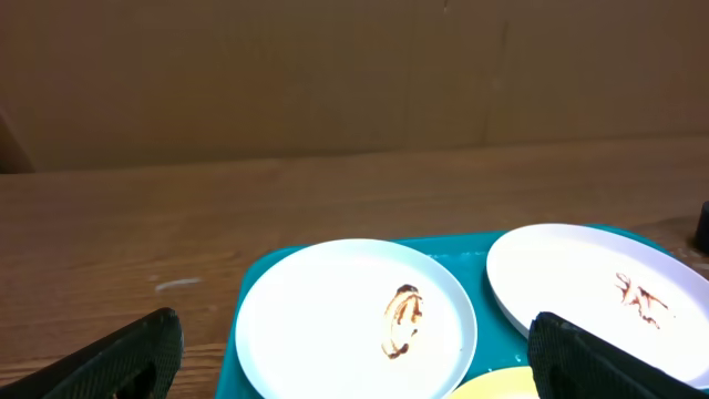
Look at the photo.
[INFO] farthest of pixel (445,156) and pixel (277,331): pixel (445,156)
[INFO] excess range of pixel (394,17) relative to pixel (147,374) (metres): 0.438
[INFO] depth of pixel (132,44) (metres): 0.520
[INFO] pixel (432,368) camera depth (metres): 0.261
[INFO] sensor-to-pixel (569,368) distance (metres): 0.078
